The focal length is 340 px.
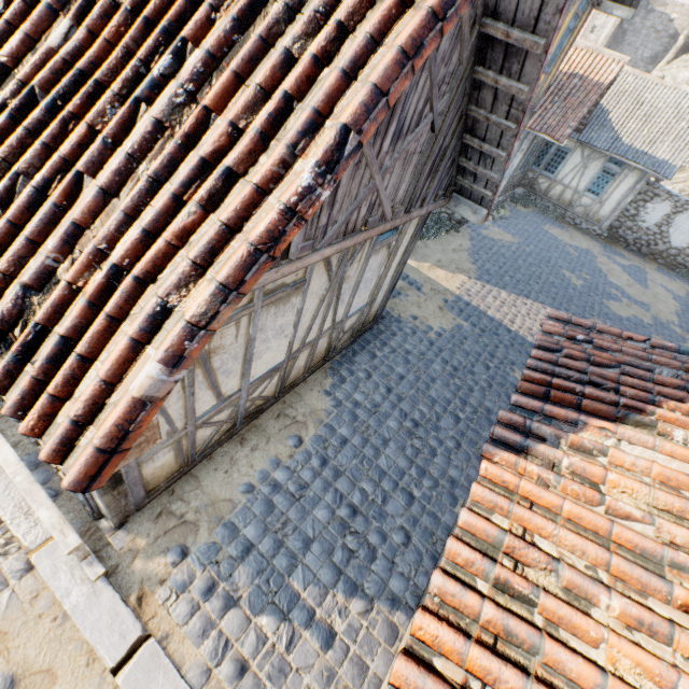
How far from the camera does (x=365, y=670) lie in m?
3.66

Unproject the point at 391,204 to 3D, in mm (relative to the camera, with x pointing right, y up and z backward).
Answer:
(536, 1608, -3943)

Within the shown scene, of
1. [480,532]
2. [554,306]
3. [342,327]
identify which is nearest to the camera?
[480,532]

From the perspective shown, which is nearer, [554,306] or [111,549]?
[111,549]

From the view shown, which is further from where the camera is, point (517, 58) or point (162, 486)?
point (162, 486)

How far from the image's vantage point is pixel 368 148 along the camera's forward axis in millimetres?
2832

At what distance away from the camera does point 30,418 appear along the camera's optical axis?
5.19 feet

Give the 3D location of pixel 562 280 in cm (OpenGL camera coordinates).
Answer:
(811, 238, -1281)

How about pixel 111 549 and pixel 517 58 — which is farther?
pixel 111 549

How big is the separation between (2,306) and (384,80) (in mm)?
2148

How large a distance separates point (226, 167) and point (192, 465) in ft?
13.1

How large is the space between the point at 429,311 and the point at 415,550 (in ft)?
18.4

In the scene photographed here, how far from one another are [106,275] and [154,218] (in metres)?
0.36

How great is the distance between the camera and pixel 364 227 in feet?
12.2

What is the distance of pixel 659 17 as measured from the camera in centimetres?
3647

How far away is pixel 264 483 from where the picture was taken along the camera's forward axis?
184 inches

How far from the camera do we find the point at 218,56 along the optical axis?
178 centimetres

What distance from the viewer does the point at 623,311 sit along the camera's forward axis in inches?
490

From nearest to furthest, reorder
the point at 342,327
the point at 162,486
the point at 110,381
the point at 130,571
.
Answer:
the point at 110,381 → the point at 130,571 → the point at 162,486 → the point at 342,327

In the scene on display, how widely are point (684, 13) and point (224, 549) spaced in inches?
2376

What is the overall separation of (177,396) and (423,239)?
10.1m

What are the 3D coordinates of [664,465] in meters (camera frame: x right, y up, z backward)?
(1.97, -0.74, -2.12)

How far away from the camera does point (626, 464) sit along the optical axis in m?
2.16
